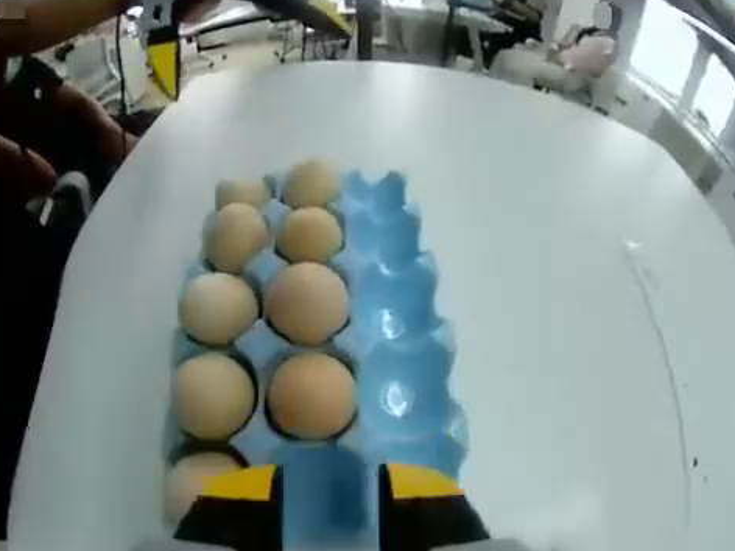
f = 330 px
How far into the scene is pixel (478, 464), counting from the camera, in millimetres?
About 149 millimetres

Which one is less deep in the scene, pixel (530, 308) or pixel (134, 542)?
Pixel (134, 542)

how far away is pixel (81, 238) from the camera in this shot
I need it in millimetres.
About 232 millimetres

